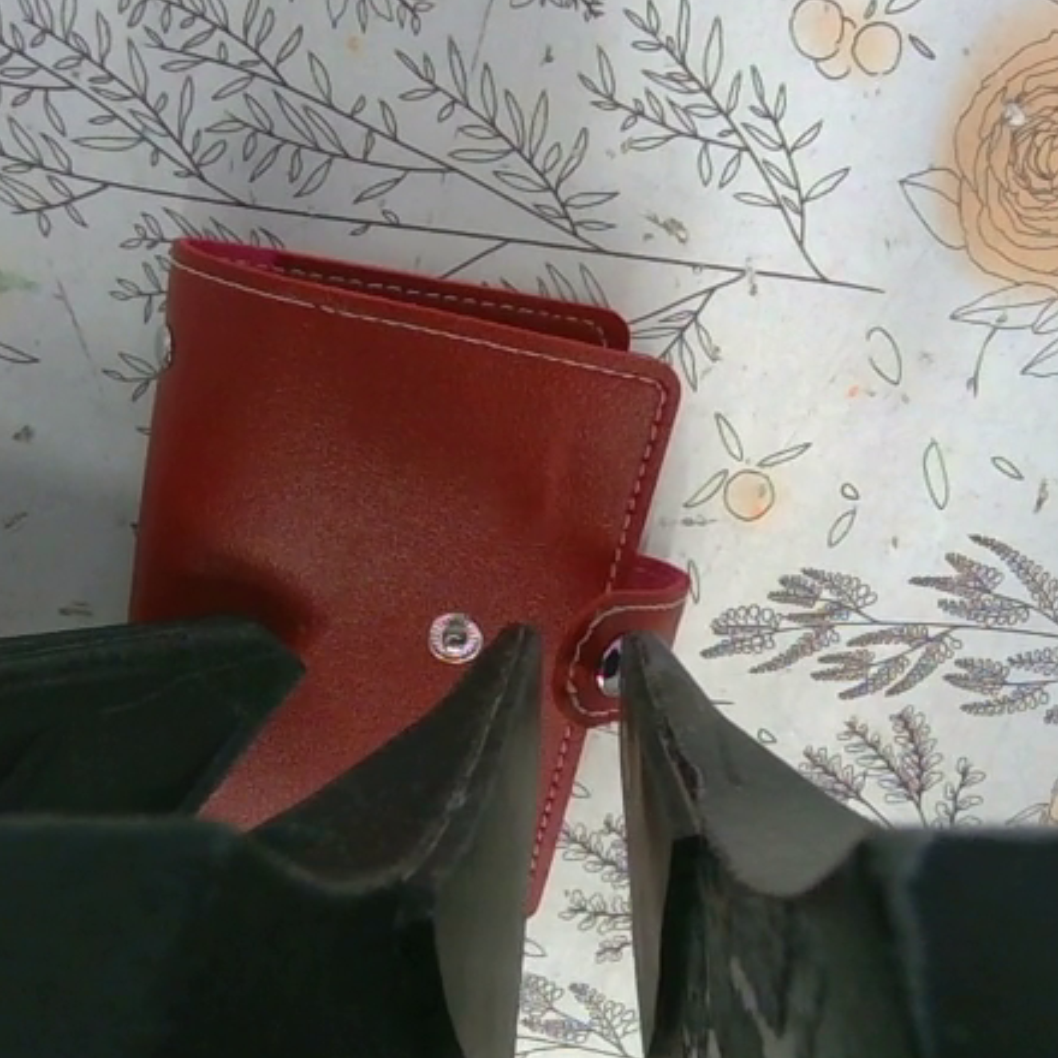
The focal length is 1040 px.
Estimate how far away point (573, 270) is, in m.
0.17
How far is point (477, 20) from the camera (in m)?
0.16
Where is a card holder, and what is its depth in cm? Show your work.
Location: (371, 467)
Edge pixels: (137, 535), (677, 629)
Apparent size = √((677 - 137)² + (629 - 535)²) = 548 px
Actual size ≈ 9.0 cm
Depth = focal length · actual size / apparent size = 1040 · 9.0 / 548 = 17.1 cm
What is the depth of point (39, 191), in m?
0.16
